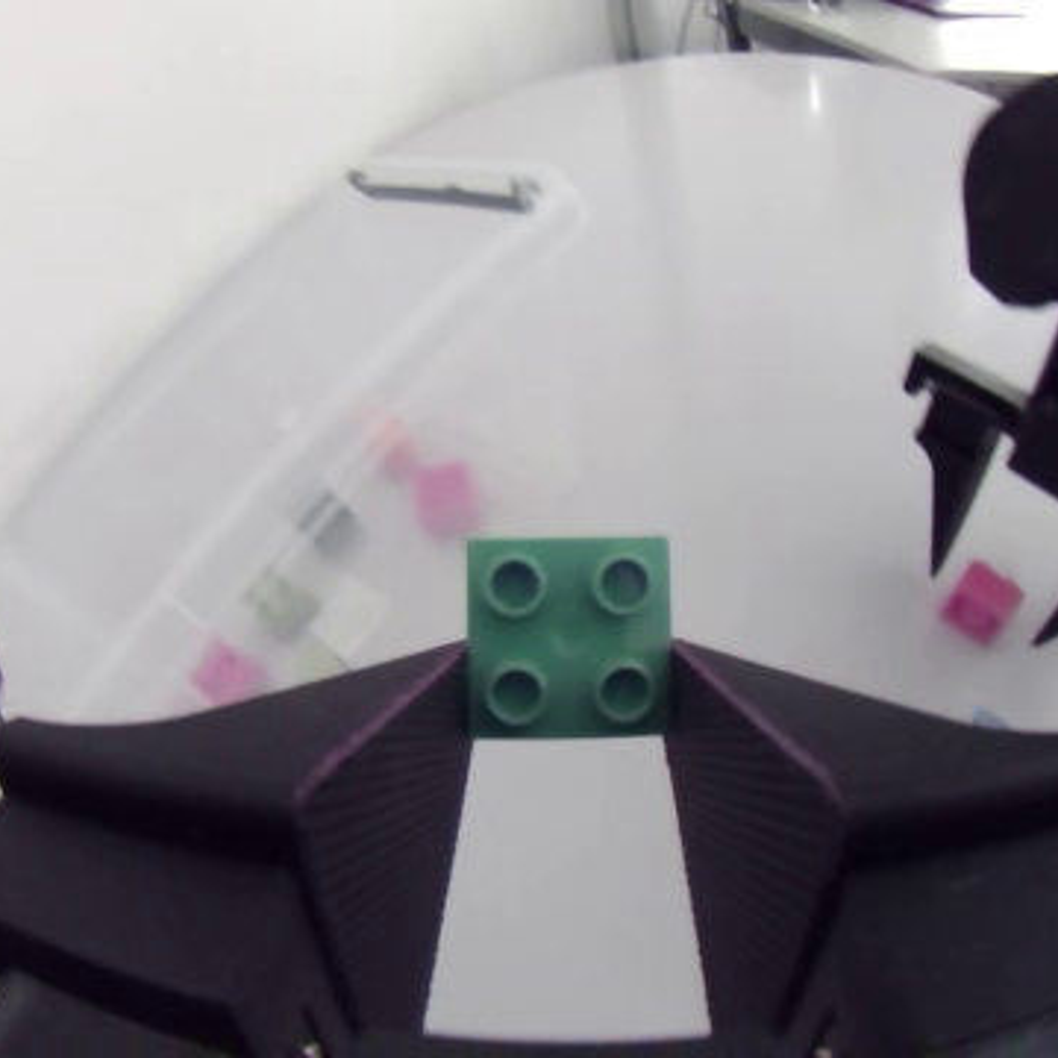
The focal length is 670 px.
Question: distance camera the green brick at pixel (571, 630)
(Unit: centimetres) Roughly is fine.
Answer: about 9cm

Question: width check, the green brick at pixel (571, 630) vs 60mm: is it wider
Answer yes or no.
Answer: no

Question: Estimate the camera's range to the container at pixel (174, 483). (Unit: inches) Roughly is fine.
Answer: about 12in

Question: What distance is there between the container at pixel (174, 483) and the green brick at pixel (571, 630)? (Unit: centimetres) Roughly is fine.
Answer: about 30cm

